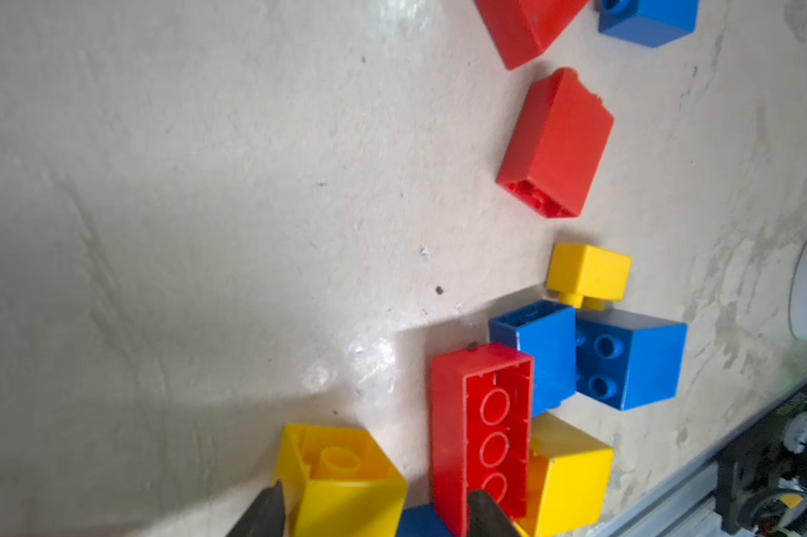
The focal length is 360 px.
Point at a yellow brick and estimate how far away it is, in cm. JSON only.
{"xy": [343, 485], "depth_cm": 9.4}
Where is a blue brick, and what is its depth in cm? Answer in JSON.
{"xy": [651, 23], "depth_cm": 14.1}
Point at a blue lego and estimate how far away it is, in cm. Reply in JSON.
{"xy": [630, 346], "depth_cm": 13.9}
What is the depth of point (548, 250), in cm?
15.7
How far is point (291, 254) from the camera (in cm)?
11.2
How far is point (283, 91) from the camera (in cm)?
10.3
